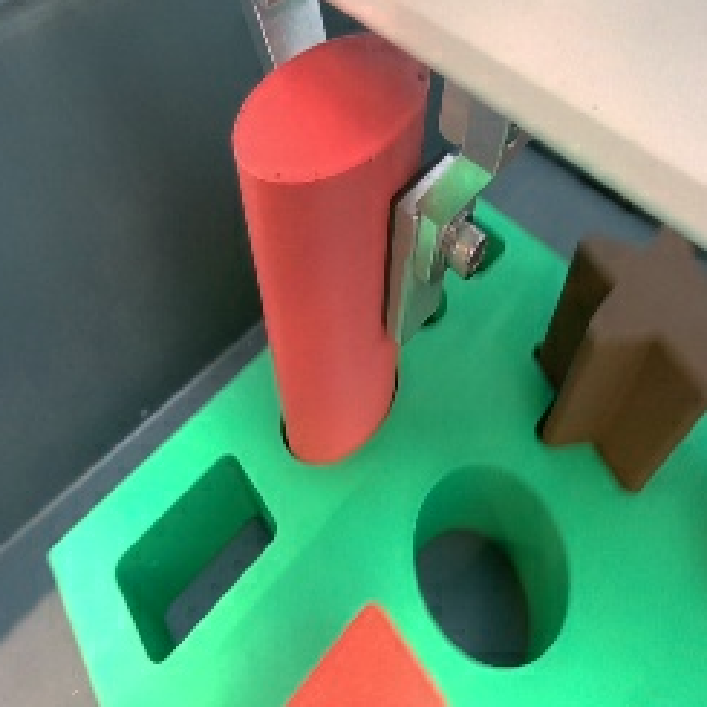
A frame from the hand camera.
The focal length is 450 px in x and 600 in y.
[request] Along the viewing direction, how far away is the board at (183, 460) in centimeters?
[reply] 17.9
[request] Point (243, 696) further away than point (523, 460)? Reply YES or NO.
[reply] NO
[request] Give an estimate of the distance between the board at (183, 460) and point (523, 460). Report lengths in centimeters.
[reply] 13.4
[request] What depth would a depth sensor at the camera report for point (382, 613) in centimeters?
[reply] 10.1
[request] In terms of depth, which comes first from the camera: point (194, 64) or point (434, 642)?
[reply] point (434, 642)
